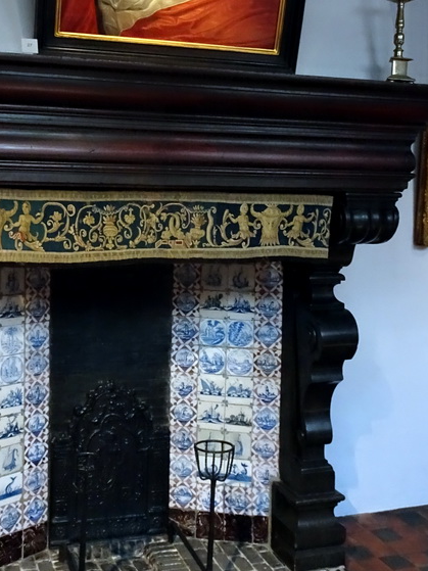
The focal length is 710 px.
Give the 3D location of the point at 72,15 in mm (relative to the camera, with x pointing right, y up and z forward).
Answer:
(-410, 781, 1988)

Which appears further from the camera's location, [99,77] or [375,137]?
[375,137]

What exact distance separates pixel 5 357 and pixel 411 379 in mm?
1783

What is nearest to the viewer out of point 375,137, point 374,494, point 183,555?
point 375,137

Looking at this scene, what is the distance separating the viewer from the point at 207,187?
220 cm

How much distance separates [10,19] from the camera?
6.53 feet

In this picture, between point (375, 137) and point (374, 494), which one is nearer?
point (375, 137)

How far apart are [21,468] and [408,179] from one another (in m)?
1.73

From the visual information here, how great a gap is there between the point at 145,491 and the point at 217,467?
12.1 inches

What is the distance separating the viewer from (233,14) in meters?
2.17

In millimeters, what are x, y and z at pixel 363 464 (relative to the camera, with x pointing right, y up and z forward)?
(648, -777, 3282)

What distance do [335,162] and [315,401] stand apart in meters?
0.92

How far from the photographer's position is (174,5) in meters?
2.09

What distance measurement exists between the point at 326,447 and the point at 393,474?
40 centimetres

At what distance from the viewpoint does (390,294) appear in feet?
10.4

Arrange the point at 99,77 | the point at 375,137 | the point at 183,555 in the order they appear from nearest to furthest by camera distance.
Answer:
the point at 99,77, the point at 375,137, the point at 183,555

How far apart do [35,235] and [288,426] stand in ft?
4.32

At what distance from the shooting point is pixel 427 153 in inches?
122

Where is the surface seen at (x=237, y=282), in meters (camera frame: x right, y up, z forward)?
(0.09, 0.01, 2.81)

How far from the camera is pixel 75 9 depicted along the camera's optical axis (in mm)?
1983

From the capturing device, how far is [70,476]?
2754 millimetres

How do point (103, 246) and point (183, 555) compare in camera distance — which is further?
point (183, 555)

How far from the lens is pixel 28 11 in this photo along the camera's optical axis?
2.00 m
